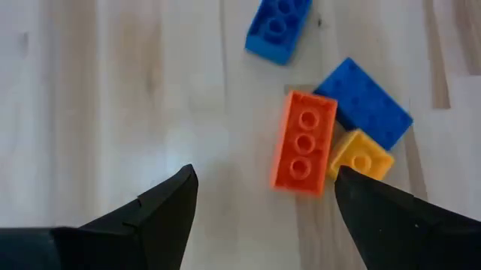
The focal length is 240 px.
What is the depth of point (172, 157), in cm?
16.9
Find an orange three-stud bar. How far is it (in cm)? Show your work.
Pixel: (305, 141)
Edges: (295, 191), (313, 94)
Size in the image = √((313 - 295)² + (191 - 94)²) = 99 px
True size ≈ 6.3 cm
Distance from the camera = focal length · true size / size in the image = 240 · 6.3 / 99 = 15.3 cm
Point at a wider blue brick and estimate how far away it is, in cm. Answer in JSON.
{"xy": [363, 103], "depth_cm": 16.3}
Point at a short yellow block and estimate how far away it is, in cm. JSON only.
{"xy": [361, 156], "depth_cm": 15.8}
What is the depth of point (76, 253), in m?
0.039
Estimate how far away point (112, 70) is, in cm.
17.2
